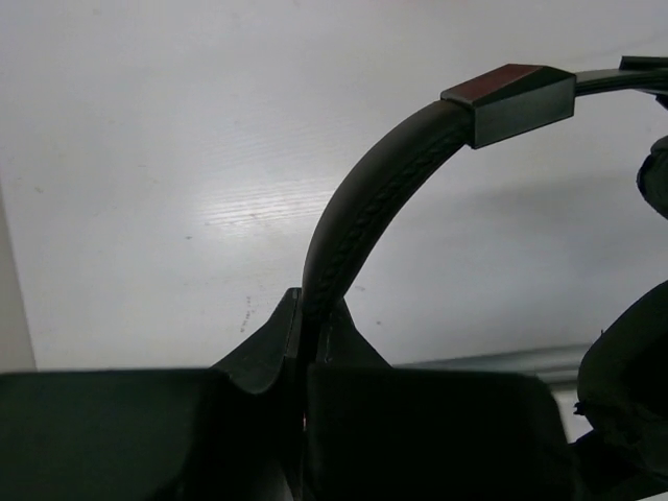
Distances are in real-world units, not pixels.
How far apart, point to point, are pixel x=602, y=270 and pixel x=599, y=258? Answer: about 12 mm
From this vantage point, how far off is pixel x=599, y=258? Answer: about 387 mm
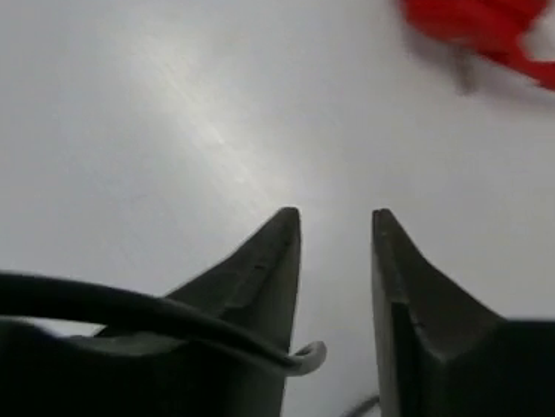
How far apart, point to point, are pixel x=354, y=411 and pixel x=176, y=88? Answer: about 208 mm
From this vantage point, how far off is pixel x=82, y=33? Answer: about 356 mm
